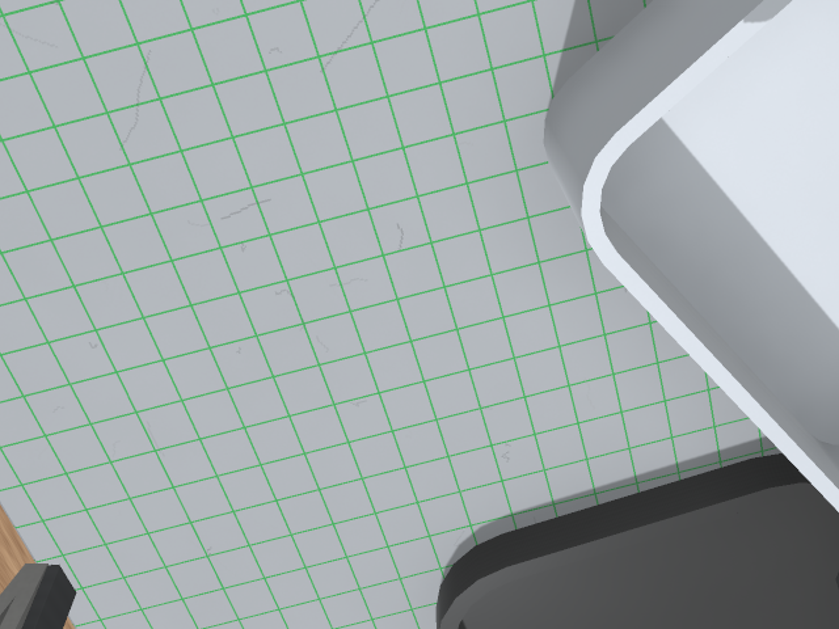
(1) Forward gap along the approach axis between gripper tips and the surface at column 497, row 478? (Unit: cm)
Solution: 13.6cm.
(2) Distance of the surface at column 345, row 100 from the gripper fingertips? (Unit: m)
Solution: 0.179m.
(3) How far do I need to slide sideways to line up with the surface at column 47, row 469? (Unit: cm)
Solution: Left by 14.9cm.
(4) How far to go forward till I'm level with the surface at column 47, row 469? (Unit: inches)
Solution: 5.1in.
